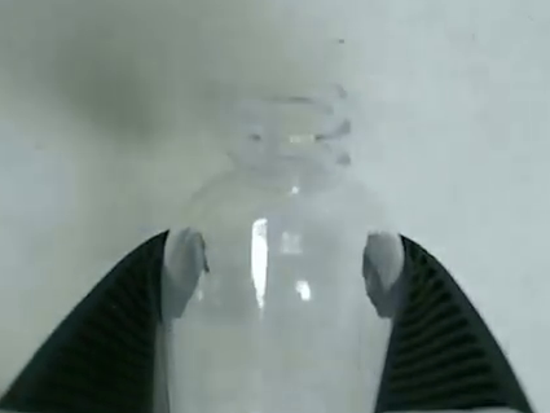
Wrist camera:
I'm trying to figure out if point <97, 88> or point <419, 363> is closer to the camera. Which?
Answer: point <419, 363>
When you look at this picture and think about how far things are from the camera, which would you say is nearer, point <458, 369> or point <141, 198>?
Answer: point <458, 369>
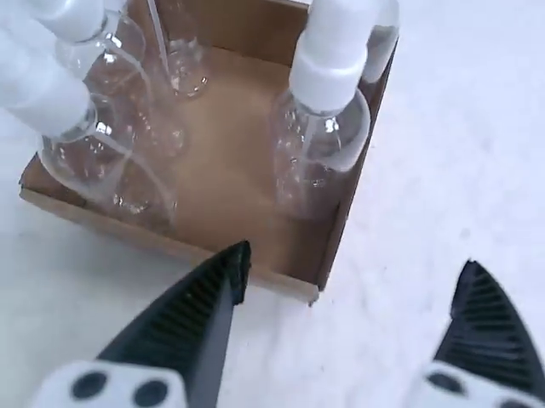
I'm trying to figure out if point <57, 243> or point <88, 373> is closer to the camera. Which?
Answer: point <88, 373>
